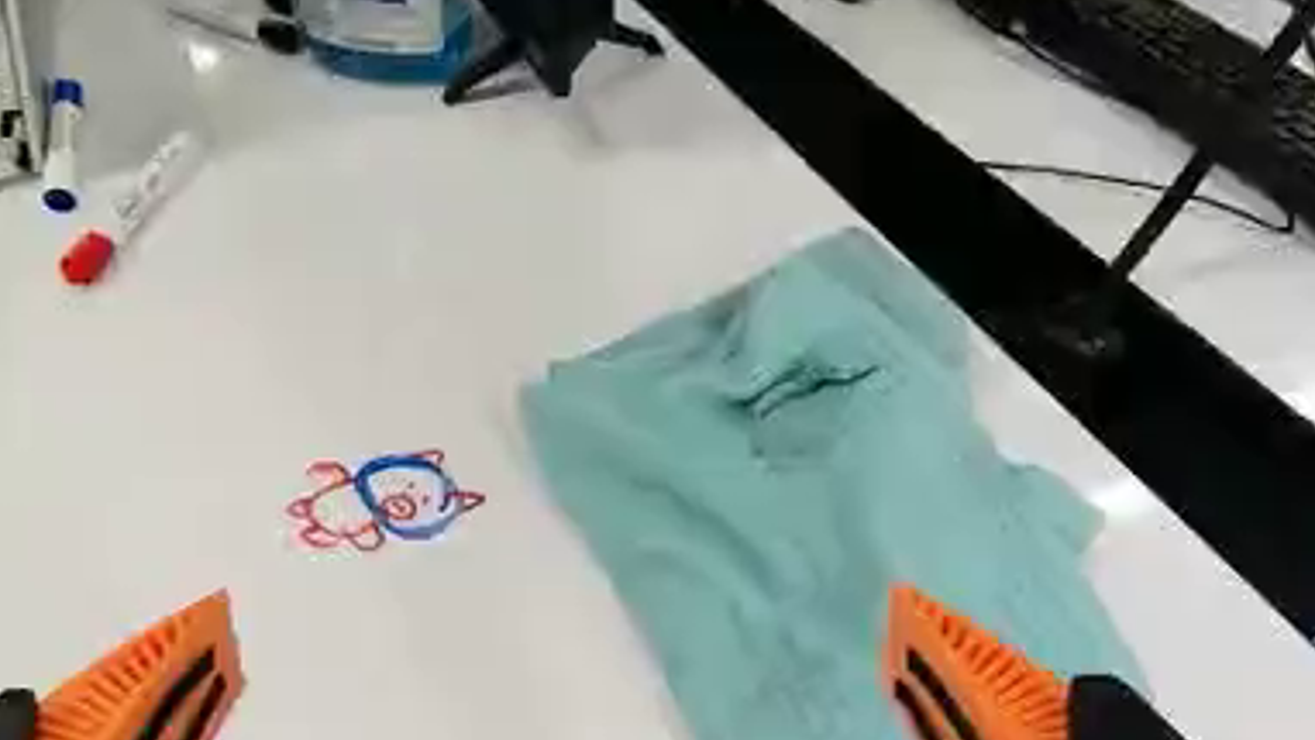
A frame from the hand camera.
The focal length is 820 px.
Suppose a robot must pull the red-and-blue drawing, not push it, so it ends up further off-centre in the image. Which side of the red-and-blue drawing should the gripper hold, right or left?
left
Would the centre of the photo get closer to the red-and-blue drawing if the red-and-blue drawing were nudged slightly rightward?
yes
